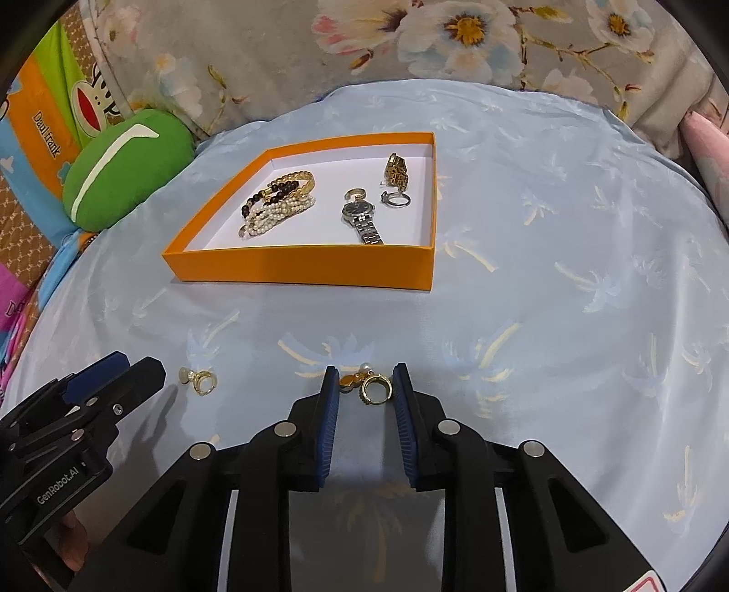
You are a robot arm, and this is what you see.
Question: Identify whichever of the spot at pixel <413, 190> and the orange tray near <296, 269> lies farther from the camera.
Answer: the spot at pixel <413, 190>

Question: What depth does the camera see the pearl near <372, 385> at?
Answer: 12.8 centimetres

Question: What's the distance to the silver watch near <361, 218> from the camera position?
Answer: 20.6 centimetres

